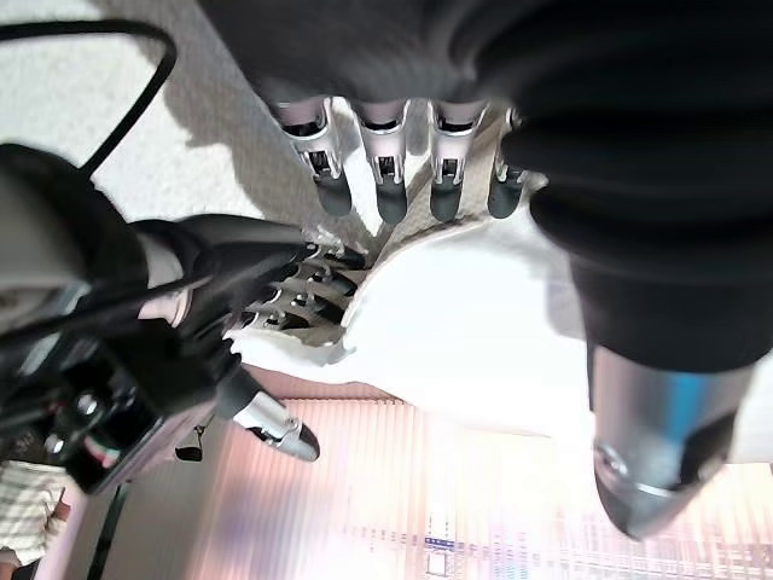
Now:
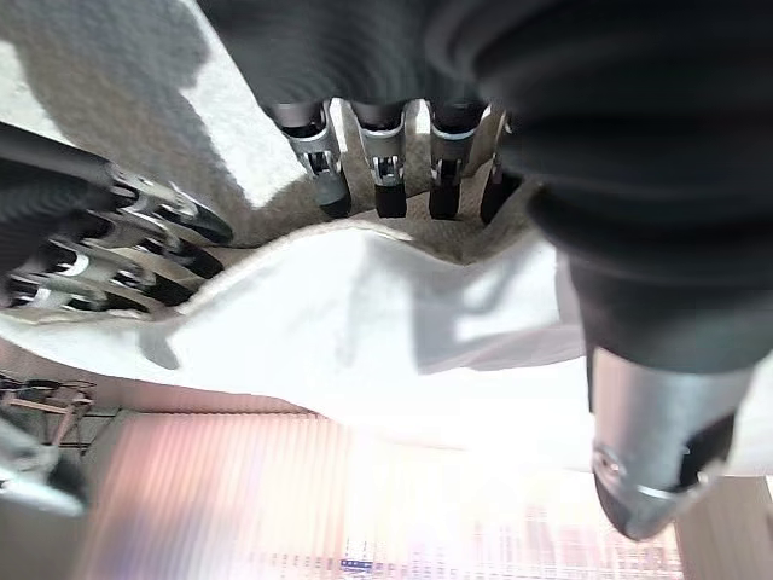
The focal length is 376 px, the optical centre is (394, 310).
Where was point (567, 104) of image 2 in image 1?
on the gripper
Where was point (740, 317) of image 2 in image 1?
on the gripper
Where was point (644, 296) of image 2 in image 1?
on the gripper
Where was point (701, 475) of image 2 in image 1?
on the gripper
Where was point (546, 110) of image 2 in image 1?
on the gripper
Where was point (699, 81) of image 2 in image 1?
on the gripper
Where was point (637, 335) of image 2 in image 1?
on the gripper
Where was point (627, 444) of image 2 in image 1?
on the gripper
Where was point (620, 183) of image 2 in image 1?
on the gripper
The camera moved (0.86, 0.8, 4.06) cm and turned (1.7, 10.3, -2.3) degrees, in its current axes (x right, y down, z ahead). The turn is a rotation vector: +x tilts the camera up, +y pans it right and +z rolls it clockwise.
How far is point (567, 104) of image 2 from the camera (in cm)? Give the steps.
Same point in image 1: it moves with the camera, so can't triangulate
Estimated depth ~ 5.5 cm
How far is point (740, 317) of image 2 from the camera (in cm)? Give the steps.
Same point in image 1: it moves with the camera, so can't triangulate
Estimated depth ~ 5.9 cm
